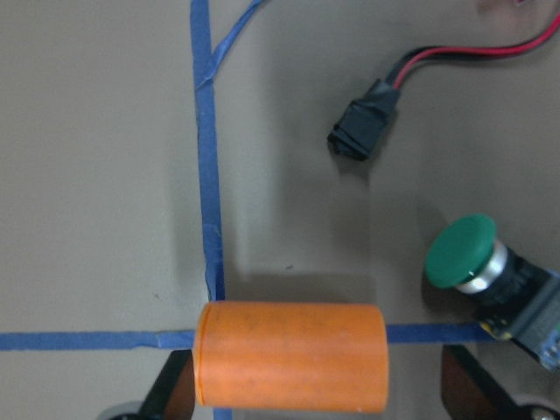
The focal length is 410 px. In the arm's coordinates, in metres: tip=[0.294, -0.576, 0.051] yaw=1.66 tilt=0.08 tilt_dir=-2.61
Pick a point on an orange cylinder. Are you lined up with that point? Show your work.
Orange cylinder: pixel (291, 355)
Where the gripper would land: (313, 357)
Error right in the picture: about -0.009 m
Error up in the picture: about 0.002 m
Picture right, in the arm's axes = (cos(yaw), sin(yaw)) = (cos(1.66), sin(1.66)) = (-0.089, 0.996)
Picture up, in the arm's axes = (-sin(yaw), cos(yaw)) = (-0.996, -0.089)
Move = error right * picture right + error up * picture up = -0.009 * (-0.089, 0.996) + 0.002 * (-0.996, -0.089) = (-0.001, -0.009) m
Target = tip + move = (0.294, -0.576) + (-0.001, -0.009) = (0.293, -0.585) m
Length of the move = sqrt((-0.001)^2 + (-0.009)^2) = 0.009 m
Lined up (within 0.02 m)? 0.009 < 0.02, so yes
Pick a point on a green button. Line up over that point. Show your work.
Green button: pixel (464, 255)
Where the gripper would land: (313, 357)
Error right in the picture: about 0.065 m
Error up in the picture: about 0.037 m
Picture right, in the arm's axes = (cos(yaw), sin(yaw)) = (cos(1.66), sin(1.66)) = (-0.089, 0.996)
Picture up, in the arm's axes = (-sin(yaw), cos(yaw)) = (-0.996, -0.089)
Move = error right * picture right + error up * picture up = 0.065 * (-0.089, 0.996) + 0.037 * (-0.996, -0.089) = (-0.043, 0.061) m
Target = tip + move = (0.294, -0.576) + (-0.043, 0.061) = (0.251, -0.515) m
Length of the move = sqrt((-0.043)^2 + 0.061^2) = 0.075 m
Lined up already (within 0.02 m)? 0.075 >= 0.02, so no
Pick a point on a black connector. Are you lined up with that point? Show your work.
Black connector: pixel (363, 131)
Where the gripper would land: (313, 357)
Error right in the picture: about 0.025 m
Error up in the picture: about 0.093 m
Picture right, in the arm's axes = (cos(yaw), sin(yaw)) = (cos(1.66), sin(1.66)) = (-0.089, 0.996)
Picture up, in the arm's axes = (-sin(yaw), cos(yaw)) = (-0.996, -0.089)
Move = error right * picture right + error up * picture up = 0.025 * (-0.089, 0.996) + 0.093 * (-0.996, -0.089) = (-0.095, 0.017) m
Target = tip + move = (0.294, -0.576) + (-0.095, 0.017) = (0.199, -0.559) m
Length of the move = sqrt((-0.095)^2 + 0.017^2) = 0.097 m
Lined up (within 0.02 m)? 0.097 >= 0.02, so no
